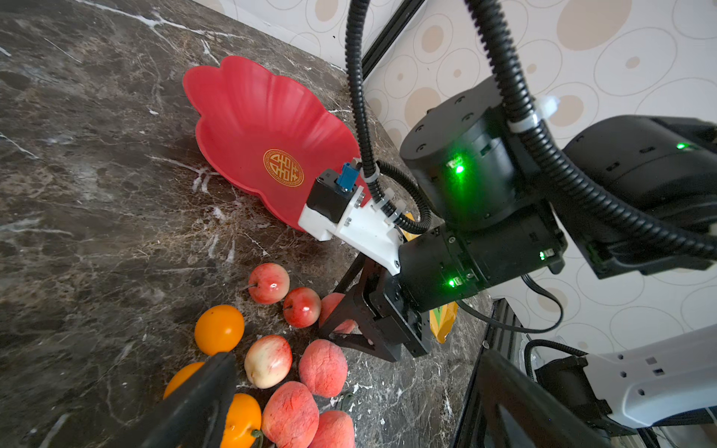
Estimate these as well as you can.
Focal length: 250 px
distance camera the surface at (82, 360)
The distance from the camera to the surface at (82, 360) is 15.1 cm.
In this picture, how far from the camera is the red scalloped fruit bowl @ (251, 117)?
Relative to the camera, the red scalloped fruit bowl @ (251, 117) sits at a depth of 34.3 cm.
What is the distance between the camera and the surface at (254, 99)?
The scene depth at the surface at (254, 99) is 34.1 cm.
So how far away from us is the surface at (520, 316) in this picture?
The z-distance from the camera to the surface at (520, 316) is 65.5 cm.
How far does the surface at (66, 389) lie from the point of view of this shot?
From the lens, the surface at (66, 389) is about 14.2 cm away.
